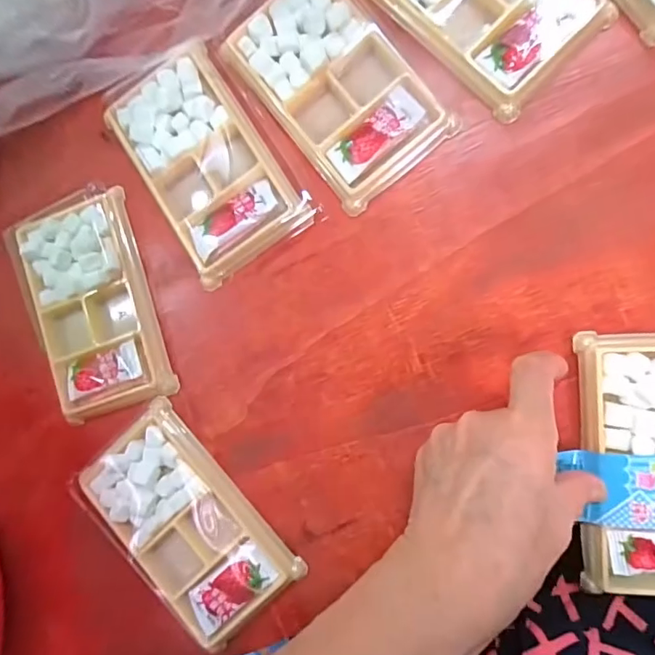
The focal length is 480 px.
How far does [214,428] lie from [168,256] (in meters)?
0.112

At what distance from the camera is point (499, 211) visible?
0.889ft

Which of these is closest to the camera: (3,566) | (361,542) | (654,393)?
(654,393)

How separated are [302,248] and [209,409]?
0.114 meters

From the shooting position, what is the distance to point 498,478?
0.202 m

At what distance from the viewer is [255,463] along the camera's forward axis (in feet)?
0.965

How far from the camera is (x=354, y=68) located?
277mm

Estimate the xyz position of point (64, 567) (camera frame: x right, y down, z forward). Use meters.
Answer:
(-0.172, 0.157, 0.316)

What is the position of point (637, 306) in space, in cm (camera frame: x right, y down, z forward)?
(16.4, -1.1, 25.7)

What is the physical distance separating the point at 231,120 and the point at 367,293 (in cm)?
13.1

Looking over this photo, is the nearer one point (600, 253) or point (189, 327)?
point (600, 253)

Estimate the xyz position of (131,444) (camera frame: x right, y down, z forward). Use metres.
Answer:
(-0.120, 0.072, 0.295)

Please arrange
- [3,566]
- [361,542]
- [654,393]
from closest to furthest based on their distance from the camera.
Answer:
[654,393]
[361,542]
[3,566]

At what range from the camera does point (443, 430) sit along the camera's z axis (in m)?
0.232

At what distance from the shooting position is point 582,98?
0.865 ft

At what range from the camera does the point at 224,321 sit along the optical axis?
11.64 inches

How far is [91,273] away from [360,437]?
0.192 m

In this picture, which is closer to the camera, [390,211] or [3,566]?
[390,211]

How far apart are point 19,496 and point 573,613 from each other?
1.111ft

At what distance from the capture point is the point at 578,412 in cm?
25.9

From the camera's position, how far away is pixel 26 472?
311 millimetres

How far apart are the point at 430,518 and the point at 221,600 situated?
0.150 meters
